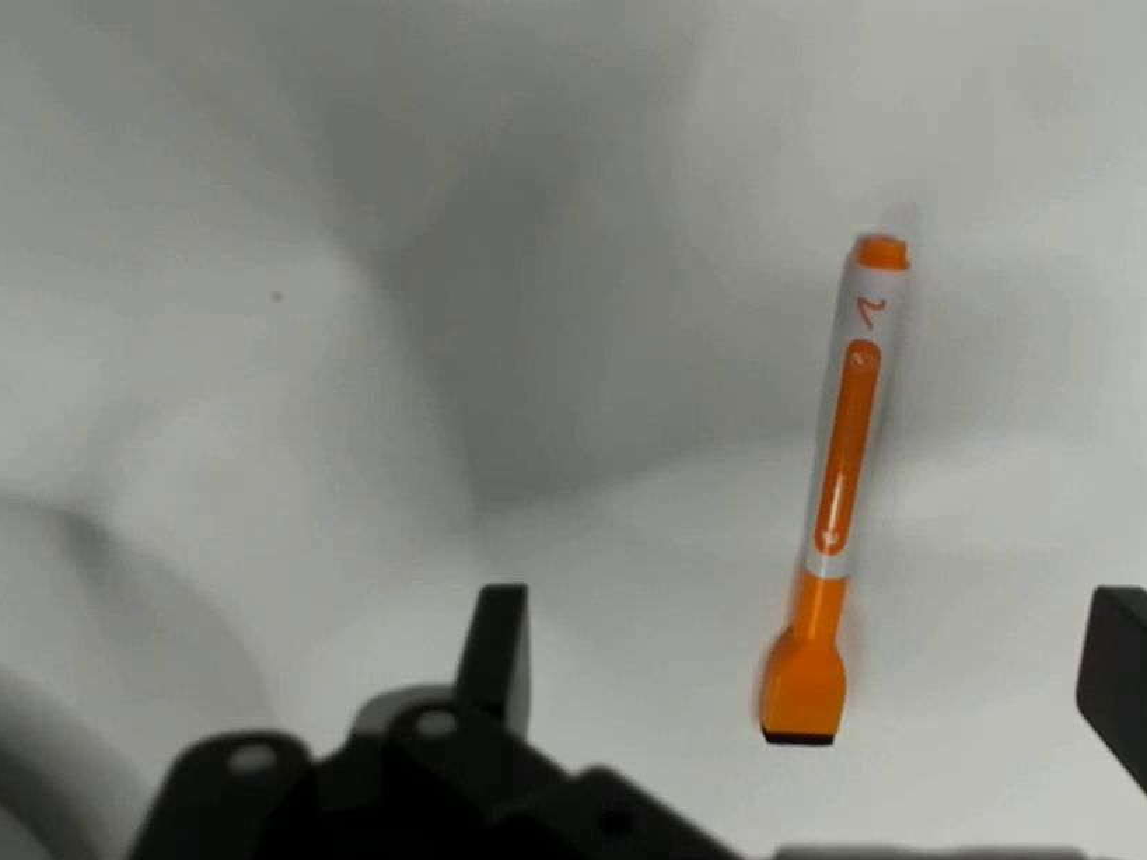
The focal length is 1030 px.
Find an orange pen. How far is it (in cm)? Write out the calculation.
Location: (804, 674)
Opposite edges: (796, 742), (873, 234)
Apparent span = √((873 − 796)² + (742 − 234)²) = 514 px
Physical span ≈ 12.3 cm
Distance = focal length × physical span / apparent span = 1030 × 12.3 / 514 = 24.6 cm
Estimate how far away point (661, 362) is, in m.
0.22
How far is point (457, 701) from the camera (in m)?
0.12
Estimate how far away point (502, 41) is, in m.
0.19
